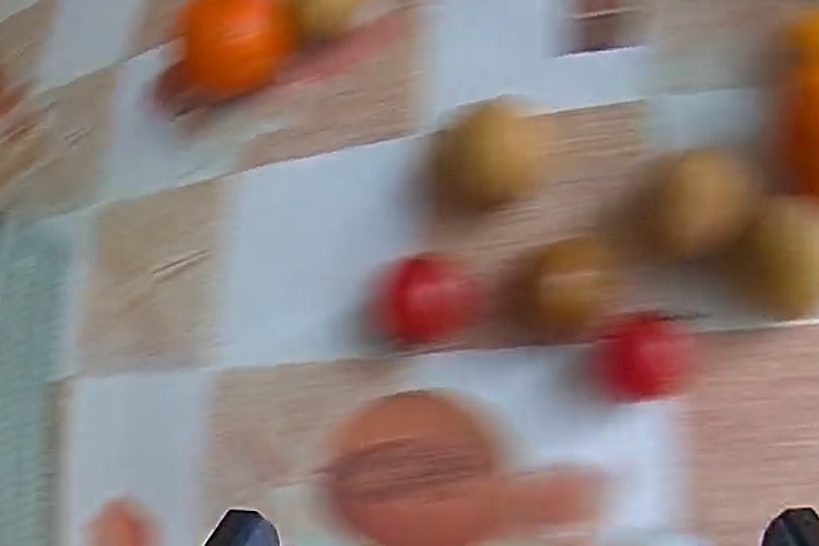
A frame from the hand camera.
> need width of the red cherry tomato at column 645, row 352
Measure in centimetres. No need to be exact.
2
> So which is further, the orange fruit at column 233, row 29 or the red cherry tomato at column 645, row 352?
orange fruit
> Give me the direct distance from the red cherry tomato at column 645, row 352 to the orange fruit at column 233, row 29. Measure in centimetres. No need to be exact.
16
